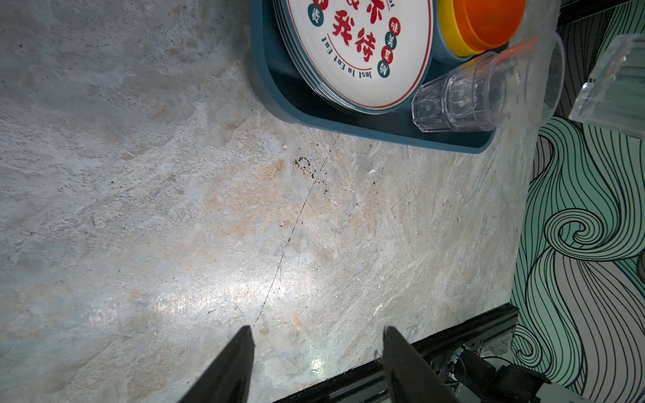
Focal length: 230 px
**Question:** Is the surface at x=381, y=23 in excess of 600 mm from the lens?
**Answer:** no

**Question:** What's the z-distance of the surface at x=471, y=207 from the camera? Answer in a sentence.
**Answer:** Along the camera's viewing axis, the surface at x=471, y=207 is 455 mm out.

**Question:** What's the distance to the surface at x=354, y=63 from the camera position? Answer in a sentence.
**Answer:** From the look of it, the surface at x=354, y=63 is 247 mm from the camera.

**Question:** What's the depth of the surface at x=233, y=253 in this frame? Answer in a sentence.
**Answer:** Measured from the camera, the surface at x=233, y=253 is 241 mm away.

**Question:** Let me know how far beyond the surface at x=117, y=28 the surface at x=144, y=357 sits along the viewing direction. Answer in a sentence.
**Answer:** Taking the surface at x=117, y=28 as the reference, the surface at x=144, y=357 is farther away by 37 mm.

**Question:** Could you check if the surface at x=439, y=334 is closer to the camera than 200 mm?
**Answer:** no

